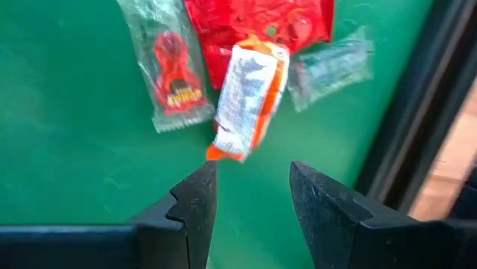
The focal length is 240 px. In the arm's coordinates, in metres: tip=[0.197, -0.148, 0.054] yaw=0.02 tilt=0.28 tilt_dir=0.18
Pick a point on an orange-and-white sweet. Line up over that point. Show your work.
Orange-and-white sweet: pixel (250, 98)
Going straight down, the gripper lands at: (231, 137)
Offset right in the image ≈ 0.010 m
Offset up in the image ≈ 0.025 m
Image right, in the arm's axes = (cos(yaw), sin(yaw)) = (cos(0.02), sin(0.02)) = (1.000, 0.020)
Image up, in the arm's axes = (-sin(yaw), cos(yaw)) = (-0.020, 1.000)
Move = offset right × image right + offset up × image up = 0.010 × (1.000, 0.020) + 0.025 × (-0.020, 1.000) = (0.009, 0.025) m
Goal = tip + move = (0.197, -0.148) + (0.009, 0.025) = (0.206, -0.123) m
Distance to move = √(0.009² + 0.025²) = 0.027 m
Lined up to begin with (within 0.02 m)? 0.027 ≥ 0.02, so no
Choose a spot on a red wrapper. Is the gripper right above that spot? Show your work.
Red wrapper: pixel (253, 23)
Going straight down, the gripper lands at: (231, 137)
Offset right in the image ≈ 0.014 m
Offset up in the image ≈ 0.068 m
Image right, in the arm's axes = (cos(yaw), sin(yaw)) = (cos(0.02), sin(0.02)) = (1.000, 0.020)
Image up, in the arm's axes = (-sin(yaw), cos(yaw)) = (-0.020, 1.000)
Move = offset right × image right + offset up × image up = 0.014 × (1.000, 0.020) + 0.068 × (-0.020, 1.000) = (0.013, 0.068) m
Goal = tip + move = (0.197, -0.148) + (0.013, 0.068) = (0.210, -0.080) m
Distance to move = √(0.013² + 0.068²) = 0.069 m
Lined up (within 0.02 m)? 0.069 ≥ 0.02, so no
